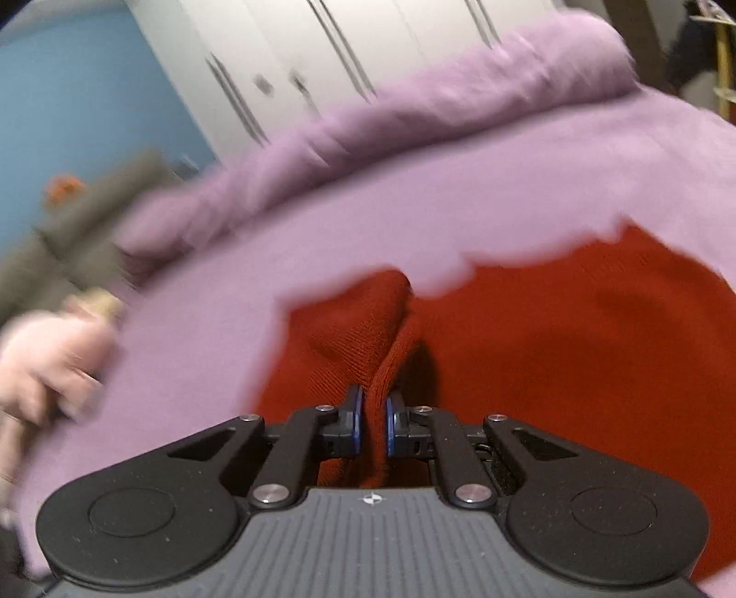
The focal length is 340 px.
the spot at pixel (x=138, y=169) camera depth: 134.6 cm.
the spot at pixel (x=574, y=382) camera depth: 15.5 cm.
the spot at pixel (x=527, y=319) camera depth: 19.7 cm.
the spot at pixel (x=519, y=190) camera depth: 35.3 cm.
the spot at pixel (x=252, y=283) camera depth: 52.9 cm.
